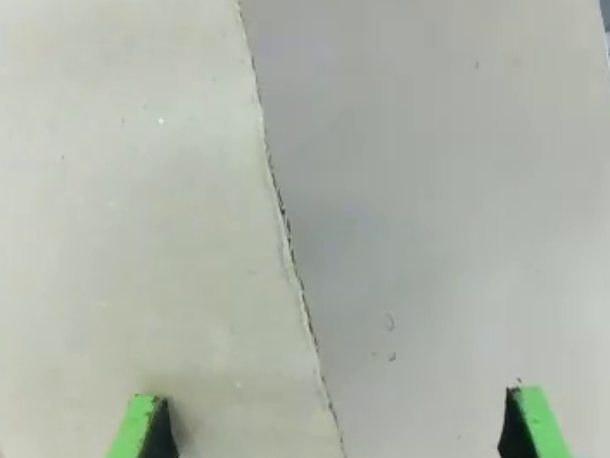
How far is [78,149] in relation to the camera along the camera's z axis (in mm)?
126

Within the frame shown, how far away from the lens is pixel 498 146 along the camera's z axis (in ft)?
1.209

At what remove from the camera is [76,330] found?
0.457 ft

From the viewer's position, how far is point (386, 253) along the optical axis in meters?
0.347

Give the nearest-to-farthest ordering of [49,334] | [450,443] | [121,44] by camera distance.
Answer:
[121,44] < [49,334] < [450,443]

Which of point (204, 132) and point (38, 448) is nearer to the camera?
point (204, 132)

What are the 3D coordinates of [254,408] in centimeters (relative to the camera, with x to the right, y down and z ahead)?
(-1.1, 4.0, 13.3)

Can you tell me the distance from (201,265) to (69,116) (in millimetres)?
42

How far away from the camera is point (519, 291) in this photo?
0.393 m

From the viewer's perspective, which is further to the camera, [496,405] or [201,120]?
[496,405]

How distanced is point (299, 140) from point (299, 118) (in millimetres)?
12

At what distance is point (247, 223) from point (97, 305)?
4.2 centimetres

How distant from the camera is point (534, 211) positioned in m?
0.388

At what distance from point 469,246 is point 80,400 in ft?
0.904

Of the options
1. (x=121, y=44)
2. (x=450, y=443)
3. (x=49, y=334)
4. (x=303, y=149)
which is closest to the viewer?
(x=121, y=44)

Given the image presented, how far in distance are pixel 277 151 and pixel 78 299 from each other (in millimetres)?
189

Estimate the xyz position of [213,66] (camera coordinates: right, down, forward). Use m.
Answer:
(-0.017, -0.031, 0.115)

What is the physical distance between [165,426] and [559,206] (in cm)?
33.8

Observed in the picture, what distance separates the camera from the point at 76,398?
0.477ft

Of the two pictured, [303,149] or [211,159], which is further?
[303,149]

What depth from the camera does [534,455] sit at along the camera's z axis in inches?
4.38

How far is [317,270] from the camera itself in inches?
13.05

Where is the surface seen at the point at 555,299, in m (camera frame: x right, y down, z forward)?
(0.174, 0.049, 0.409)
